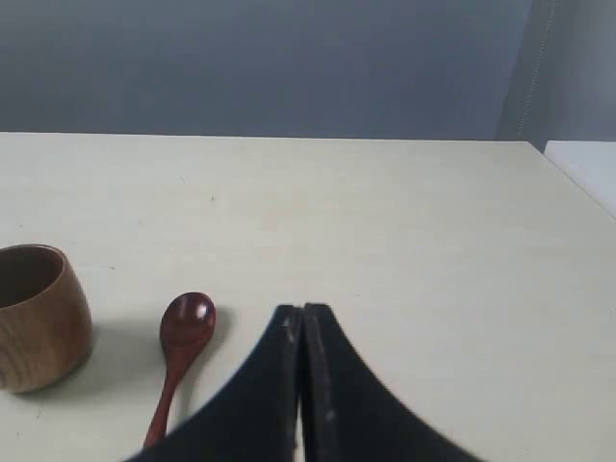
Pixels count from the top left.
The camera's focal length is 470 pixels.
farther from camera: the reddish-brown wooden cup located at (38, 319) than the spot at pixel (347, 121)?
No.
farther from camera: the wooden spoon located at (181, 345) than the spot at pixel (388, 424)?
Yes.
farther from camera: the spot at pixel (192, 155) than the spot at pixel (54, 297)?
Yes.
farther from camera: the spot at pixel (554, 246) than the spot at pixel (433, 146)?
No.
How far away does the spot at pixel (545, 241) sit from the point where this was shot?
48.5 centimetres, roughly.
